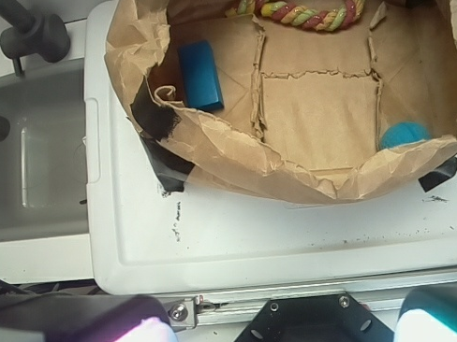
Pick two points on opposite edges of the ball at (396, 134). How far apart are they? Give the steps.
Actual size ≈ 3.5 cm
Endpoints: (381, 138), (425, 128)
Apparent size = √((425 - 381)² + (138 - 128)²) = 45 px
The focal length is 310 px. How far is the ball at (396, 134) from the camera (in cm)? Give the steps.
Distance = focal length × actual size / apparent size = 310 × 3.5 / 45 = 24.1 cm
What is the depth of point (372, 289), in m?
0.27
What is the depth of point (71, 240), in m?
0.30
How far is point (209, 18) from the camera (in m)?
0.29
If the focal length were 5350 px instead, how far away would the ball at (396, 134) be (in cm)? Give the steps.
Distance = focal length × actual size / apparent size = 5350 × 3.5 / 45 = 416.1 cm
